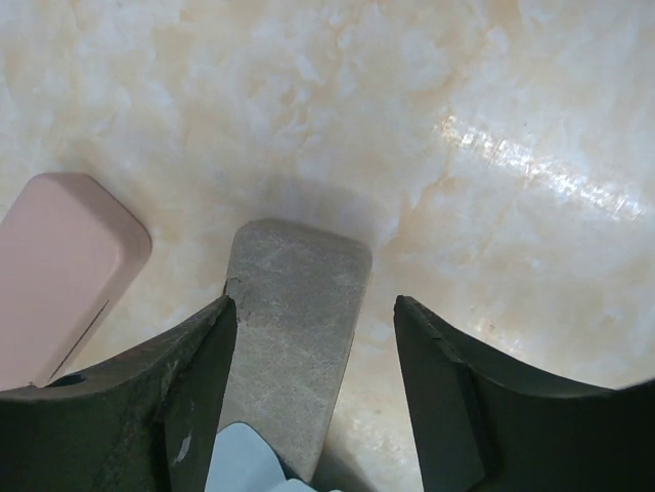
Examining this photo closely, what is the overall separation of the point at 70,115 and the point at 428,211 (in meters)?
0.211

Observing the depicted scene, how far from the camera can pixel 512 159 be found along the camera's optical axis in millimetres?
191

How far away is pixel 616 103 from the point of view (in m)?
0.179

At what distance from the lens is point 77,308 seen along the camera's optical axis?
22.1 cm

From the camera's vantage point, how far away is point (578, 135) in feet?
0.605

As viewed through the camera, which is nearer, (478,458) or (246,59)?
(478,458)

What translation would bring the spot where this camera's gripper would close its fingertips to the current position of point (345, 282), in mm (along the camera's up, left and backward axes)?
(5, -12, -36)

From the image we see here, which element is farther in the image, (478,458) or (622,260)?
(622,260)

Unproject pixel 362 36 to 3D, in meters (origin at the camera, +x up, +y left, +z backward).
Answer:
(0.104, -0.017, -0.194)

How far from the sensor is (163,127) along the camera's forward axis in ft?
0.727

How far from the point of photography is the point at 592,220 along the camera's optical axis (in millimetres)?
190

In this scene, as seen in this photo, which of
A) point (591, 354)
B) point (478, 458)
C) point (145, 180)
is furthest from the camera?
point (145, 180)

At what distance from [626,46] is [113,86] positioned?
10.11 inches

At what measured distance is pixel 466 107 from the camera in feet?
0.627

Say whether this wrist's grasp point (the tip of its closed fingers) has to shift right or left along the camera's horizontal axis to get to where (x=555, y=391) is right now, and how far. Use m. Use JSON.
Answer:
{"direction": "right", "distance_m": 0.041}

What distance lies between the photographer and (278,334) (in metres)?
0.194

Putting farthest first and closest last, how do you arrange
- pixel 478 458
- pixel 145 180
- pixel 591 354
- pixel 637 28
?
pixel 145 180 → pixel 591 354 → pixel 637 28 → pixel 478 458

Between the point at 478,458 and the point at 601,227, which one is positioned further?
the point at 601,227

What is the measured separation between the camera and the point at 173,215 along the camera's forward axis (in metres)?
0.230

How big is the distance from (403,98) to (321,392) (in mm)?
148

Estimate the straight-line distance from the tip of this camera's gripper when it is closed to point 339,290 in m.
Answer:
0.038

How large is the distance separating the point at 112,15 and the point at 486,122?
0.206 meters

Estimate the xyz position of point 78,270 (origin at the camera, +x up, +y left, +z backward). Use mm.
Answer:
(-11, 135, -216)

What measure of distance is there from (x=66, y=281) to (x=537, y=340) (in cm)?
25.4

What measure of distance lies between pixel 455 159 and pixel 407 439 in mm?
157

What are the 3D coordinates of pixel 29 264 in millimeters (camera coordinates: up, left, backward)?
(-9, 166, -220)

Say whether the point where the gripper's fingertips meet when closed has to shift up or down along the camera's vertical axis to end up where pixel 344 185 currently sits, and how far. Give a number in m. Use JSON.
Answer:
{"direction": "up", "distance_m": 0.054}
